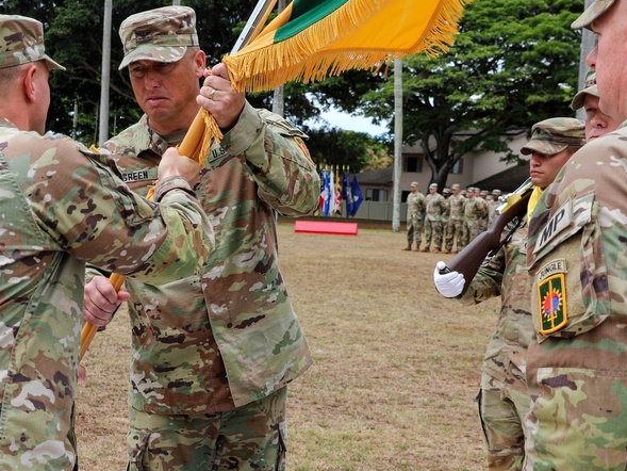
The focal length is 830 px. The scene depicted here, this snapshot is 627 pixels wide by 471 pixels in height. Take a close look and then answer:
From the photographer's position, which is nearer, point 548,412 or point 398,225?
point 548,412

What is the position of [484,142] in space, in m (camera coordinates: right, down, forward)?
(7.84, -4.24, 37.91)

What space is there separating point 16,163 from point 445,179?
133 feet

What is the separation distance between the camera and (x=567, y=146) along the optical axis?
3799 millimetres

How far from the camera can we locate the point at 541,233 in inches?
71.0

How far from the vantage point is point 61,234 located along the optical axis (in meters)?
2.20

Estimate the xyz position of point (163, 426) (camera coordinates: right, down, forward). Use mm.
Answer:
(-548, 698, 3001)

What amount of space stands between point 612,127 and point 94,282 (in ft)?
6.39

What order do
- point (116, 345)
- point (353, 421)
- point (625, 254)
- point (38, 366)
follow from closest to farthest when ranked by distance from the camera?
point (625, 254), point (38, 366), point (353, 421), point (116, 345)

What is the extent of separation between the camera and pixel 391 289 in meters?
14.7

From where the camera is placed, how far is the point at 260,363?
119 inches

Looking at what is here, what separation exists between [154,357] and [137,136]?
89 cm

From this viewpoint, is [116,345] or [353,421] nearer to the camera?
[353,421]

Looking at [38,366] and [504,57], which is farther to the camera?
[504,57]

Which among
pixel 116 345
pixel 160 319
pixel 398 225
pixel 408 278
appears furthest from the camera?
pixel 398 225

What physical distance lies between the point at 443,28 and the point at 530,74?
3349cm

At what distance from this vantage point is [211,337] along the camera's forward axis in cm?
302

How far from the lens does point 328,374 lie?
814 cm

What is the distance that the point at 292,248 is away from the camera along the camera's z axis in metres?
21.8

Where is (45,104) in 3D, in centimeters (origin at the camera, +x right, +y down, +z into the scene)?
(-80, -39, 253)

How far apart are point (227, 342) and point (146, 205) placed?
0.83 m

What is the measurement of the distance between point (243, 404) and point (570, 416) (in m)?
1.58

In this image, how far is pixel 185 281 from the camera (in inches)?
120
